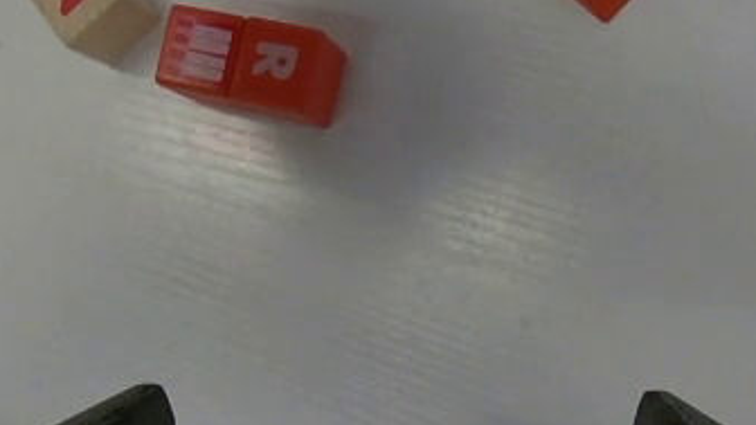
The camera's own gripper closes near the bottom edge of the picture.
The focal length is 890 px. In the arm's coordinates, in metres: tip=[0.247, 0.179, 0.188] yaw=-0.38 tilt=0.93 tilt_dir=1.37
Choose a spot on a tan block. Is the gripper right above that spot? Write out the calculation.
Tan block: pixel (88, 1)
Where the gripper would land: (534, 368)
Offset right in the image ≈ -0.159 m
Offset up in the image ≈ 0.136 m
Image right, in the arm's axes = (cos(yaw), sin(yaw)) = (cos(-0.38), sin(-0.38)) = (0.929, -0.371)
Image up, in the arm's axes = (-sin(yaw), cos(yaw)) = (0.371, 0.929)
Move = offset right × image right + offset up × image up = -0.159 × (0.929, -0.371) + 0.136 × (0.371, 0.929) = (-0.097, 0.185) m
New position = tip + move = (0.247, 0.179) + (-0.097, 0.185) = (0.150, 0.364) m
Distance to move = √((-0.097)² + 0.185²) = 0.209 m
Lined up (within 0.02 m)? 0.209 ≥ 0.02, so no
